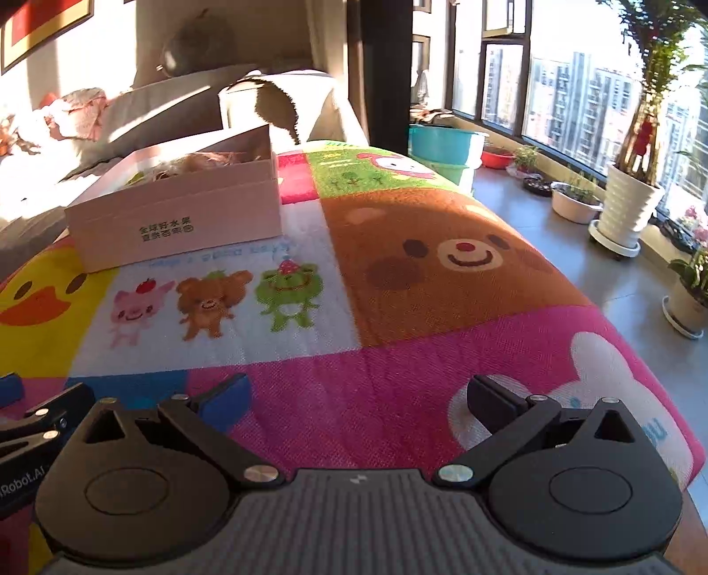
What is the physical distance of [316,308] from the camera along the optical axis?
0.20 meters

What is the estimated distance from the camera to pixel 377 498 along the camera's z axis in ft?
0.16

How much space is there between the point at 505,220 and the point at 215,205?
1.65 meters

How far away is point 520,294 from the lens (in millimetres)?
200

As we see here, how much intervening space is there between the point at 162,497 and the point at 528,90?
125.23 inches

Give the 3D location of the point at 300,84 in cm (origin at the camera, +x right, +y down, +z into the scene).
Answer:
(-11.7, -43.2, 55.4)

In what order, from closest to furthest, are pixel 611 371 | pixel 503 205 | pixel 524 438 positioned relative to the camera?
pixel 524 438
pixel 611 371
pixel 503 205

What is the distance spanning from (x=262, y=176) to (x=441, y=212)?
0.526 feet

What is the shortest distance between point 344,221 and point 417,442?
0.20 meters

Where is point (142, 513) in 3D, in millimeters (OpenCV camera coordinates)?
(-37, 36, 38)

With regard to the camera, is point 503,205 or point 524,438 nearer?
point 524,438

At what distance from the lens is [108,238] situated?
0.715 ft

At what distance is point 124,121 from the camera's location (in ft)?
3.03

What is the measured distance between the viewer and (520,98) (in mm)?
2262

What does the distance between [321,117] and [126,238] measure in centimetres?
52.4

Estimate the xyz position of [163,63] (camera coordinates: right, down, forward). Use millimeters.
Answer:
(-809, -981, 920)

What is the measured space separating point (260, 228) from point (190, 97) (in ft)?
3.78

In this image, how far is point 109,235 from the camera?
0.713 ft

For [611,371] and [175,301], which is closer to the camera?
[611,371]

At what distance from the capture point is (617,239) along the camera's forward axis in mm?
1290

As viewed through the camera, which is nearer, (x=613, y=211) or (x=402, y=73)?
(x=402, y=73)

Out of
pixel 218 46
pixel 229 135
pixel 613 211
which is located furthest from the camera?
pixel 613 211

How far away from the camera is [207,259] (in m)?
0.24
